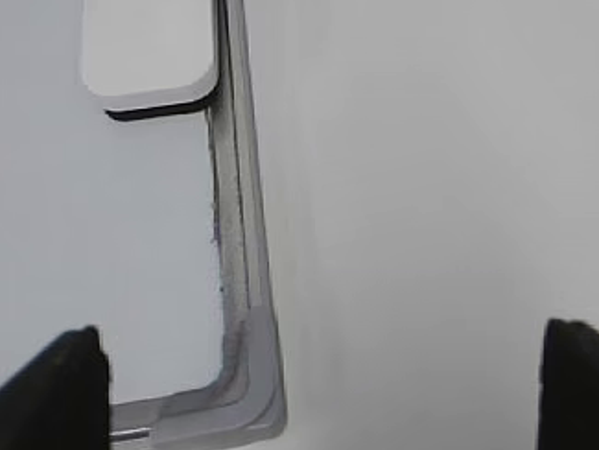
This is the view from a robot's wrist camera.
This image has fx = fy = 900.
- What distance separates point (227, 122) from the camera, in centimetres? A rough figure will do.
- 42 cm
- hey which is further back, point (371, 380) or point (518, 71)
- point (518, 71)
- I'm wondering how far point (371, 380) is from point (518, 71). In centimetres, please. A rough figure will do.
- 17 cm
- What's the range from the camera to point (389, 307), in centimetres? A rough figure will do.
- 37 cm
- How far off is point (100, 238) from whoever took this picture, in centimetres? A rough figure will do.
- 39 cm
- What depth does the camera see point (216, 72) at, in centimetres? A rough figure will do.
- 42 cm
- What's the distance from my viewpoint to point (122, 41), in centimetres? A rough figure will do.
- 42 cm
